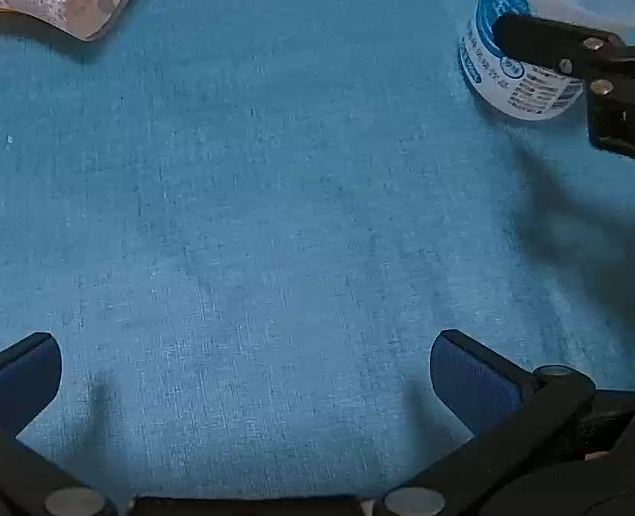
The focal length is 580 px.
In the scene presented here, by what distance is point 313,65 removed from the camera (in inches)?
9.55

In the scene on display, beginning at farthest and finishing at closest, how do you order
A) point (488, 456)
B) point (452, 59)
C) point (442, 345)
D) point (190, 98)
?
point (452, 59) > point (190, 98) > point (442, 345) > point (488, 456)

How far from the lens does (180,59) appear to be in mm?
234

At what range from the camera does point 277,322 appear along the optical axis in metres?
0.205

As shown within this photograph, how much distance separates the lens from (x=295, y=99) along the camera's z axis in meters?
0.236

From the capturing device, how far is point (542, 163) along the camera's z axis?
0.800 ft

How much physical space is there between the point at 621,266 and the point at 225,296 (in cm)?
17.2

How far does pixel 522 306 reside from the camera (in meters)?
0.220

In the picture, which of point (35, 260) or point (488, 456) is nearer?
point (488, 456)

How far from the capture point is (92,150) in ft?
0.707

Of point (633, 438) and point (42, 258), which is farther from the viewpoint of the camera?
point (42, 258)

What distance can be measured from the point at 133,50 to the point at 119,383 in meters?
0.143

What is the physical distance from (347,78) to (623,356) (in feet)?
0.561

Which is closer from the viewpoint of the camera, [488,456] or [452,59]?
[488,456]

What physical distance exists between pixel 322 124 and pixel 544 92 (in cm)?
9.6

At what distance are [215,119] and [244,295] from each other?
7.4 cm

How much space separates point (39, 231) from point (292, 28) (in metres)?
0.142

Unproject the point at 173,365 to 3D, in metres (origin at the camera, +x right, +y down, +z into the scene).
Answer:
(-0.049, 0.038, 0.195)

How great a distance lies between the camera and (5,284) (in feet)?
0.634

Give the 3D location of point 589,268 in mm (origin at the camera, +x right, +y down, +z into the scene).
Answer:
(118, 6, 230)

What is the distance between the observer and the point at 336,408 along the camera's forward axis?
198 mm

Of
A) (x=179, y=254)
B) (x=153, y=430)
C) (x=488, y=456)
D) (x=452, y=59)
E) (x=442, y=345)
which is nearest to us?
(x=488, y=456)

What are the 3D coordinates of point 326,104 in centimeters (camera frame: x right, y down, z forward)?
(0.5, -6.4, 23.7)
